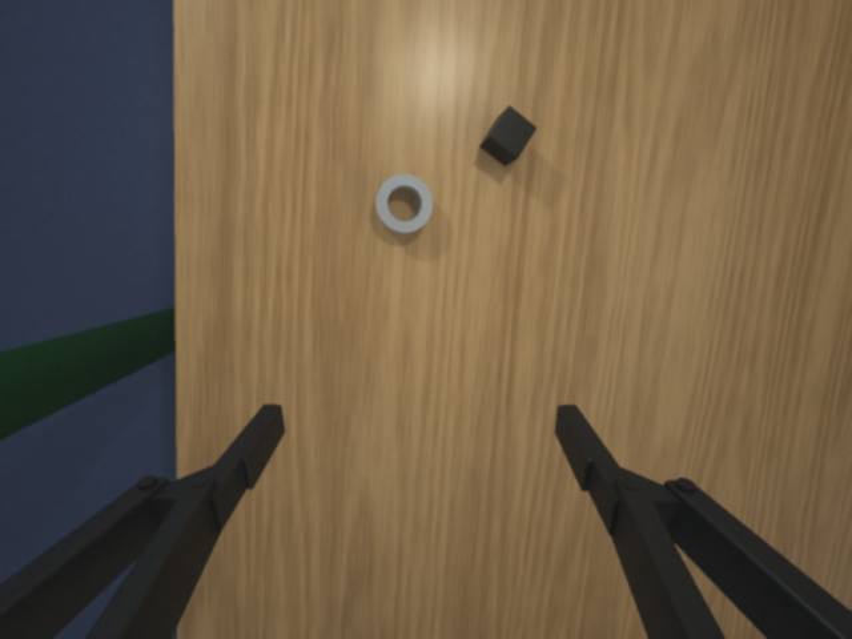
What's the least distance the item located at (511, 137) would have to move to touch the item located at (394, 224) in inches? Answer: 2.7
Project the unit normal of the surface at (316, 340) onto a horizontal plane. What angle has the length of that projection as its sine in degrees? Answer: 0
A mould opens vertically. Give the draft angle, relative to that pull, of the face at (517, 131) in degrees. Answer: 90
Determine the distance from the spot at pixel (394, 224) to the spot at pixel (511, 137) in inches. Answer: 5.2
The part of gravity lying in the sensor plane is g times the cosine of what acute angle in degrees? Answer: 77
